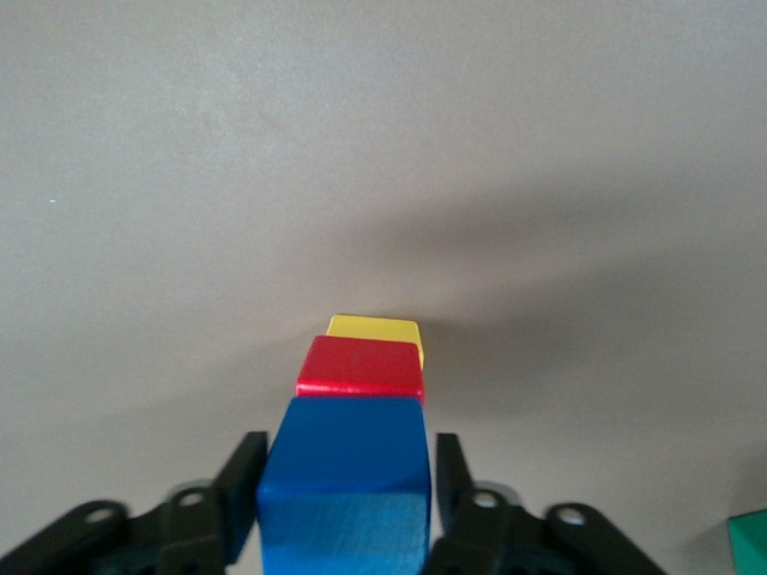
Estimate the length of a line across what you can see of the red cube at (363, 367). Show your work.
True size: about 4.7 cm
Opposite edges: (303, 365), (420, 369)
Size in the image = sqrt((420 - 303)^2 + (369 - 365)^2) = 117 px
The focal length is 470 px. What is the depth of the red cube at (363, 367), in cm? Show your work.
Depth = focal length * true size / size in the image = 470 * 4.7 / 117 = 18.9 cm
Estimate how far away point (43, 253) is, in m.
0.257
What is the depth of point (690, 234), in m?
0.256
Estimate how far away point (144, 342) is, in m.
0.271
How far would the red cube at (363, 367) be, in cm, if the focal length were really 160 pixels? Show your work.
Depth = focal length * true size / size in the image = 160 * 4.7 / 117 = 6.4 cm
